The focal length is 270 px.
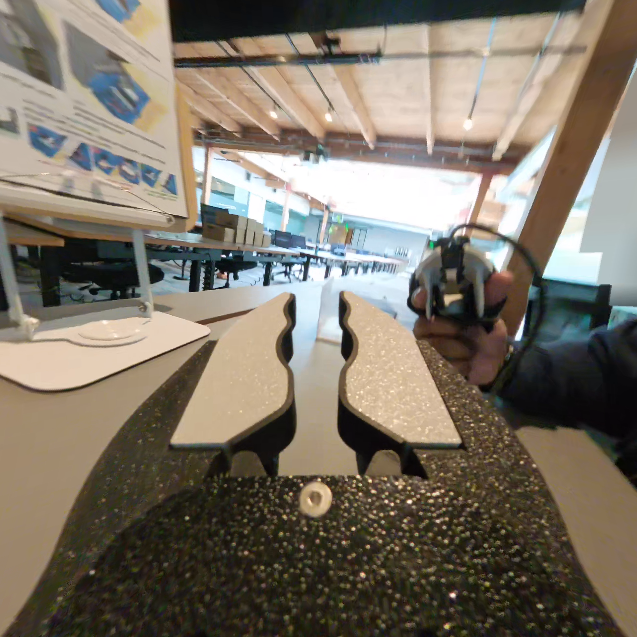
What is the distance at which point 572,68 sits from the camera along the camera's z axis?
312.5cm

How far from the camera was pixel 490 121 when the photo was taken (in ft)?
14.752

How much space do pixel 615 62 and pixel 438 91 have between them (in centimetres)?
358.0

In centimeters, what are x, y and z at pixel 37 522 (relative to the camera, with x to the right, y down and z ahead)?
(-15.4, 11.2, 14.7)

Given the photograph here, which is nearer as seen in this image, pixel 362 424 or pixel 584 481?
pixel 362 424

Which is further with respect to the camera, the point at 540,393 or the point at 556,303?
the point at 556,303

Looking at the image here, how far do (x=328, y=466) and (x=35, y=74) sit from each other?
491 mm

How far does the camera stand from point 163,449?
6.1 centimetres

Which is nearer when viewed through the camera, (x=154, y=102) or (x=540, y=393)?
(x=540, y=393)

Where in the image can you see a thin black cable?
[527,255]

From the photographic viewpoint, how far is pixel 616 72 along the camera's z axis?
125.3 cm

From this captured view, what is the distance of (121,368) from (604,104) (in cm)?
216.8

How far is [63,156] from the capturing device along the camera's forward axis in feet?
0.996

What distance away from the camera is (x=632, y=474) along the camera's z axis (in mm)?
311

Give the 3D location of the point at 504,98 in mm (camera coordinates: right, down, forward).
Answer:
(2690, -3186, 3874)

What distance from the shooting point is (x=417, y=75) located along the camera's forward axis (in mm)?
3788

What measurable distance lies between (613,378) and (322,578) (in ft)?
1.571

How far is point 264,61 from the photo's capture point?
11.309 ft
